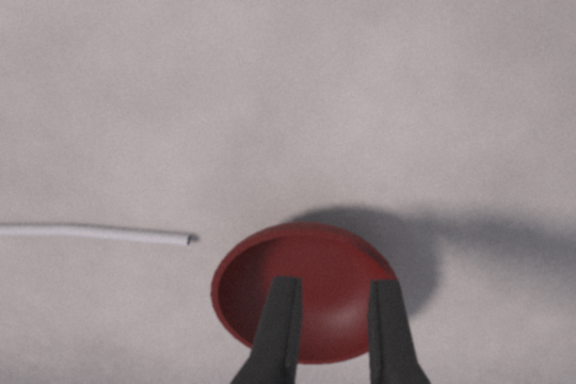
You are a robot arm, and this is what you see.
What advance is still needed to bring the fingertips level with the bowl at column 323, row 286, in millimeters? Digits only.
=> 48
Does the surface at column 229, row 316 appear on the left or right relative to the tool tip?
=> left
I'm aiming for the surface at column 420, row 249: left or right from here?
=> right
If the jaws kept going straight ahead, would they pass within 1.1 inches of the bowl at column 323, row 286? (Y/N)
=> N
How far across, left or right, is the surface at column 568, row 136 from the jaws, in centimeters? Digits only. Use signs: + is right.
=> 8.5
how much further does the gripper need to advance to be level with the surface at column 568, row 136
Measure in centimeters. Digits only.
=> 5.1
